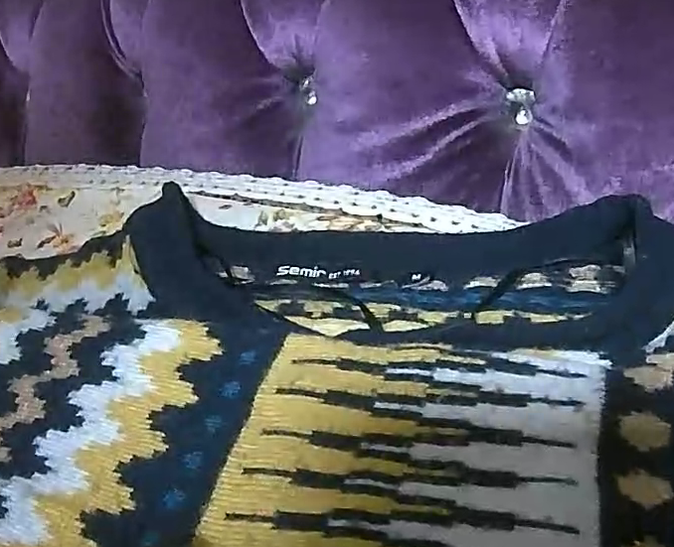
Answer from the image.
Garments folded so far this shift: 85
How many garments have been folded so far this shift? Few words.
85 garments

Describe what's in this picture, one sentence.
A patterned knit sweater in yellow, black, white and blue is laid out in front of a purple tufted backing with shiny buttons.

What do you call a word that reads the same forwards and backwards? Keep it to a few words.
A palindrome

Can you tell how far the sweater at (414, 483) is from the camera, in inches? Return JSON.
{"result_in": 5.9}

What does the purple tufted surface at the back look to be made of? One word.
Velvet

